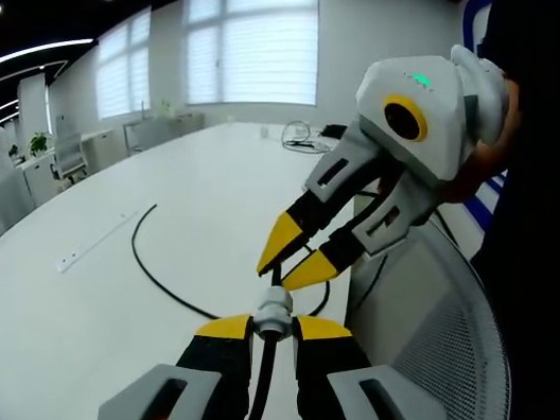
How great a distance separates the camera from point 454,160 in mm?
93

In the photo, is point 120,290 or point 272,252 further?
point 120,290

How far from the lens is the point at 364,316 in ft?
1.071

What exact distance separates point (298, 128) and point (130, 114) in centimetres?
332.1

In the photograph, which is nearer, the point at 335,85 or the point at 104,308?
the point at 104,308

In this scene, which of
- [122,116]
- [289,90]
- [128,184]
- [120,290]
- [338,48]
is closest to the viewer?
[120,290]

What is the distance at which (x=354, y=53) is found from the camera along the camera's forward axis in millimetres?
1876

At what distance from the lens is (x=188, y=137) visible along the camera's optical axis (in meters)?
1.526

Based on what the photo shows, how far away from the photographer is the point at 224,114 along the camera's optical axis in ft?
8.826

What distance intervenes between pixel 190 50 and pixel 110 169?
2485mm

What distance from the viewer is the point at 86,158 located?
2.434 metres

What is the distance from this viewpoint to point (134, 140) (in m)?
2.935

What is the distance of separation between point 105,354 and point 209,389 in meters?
0.331

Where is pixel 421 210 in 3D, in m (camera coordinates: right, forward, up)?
(0.094, 0.128, 0.000)

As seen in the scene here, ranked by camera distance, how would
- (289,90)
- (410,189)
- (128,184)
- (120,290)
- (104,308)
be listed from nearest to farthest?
(410,189), (104,308), (120,290), (128,184), (289,90)

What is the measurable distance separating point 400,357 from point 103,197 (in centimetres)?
95.5

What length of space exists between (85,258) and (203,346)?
53.1cm

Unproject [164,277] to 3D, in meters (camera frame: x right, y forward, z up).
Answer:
(-0.215, 0.368, -0.125)

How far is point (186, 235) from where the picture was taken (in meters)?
0.486

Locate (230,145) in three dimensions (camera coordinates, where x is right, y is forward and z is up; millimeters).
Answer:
(-281, 1234, 370)

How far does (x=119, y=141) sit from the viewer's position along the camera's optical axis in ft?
9.604

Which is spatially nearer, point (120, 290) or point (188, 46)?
point (120, 290)

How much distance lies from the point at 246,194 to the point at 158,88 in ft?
10.896
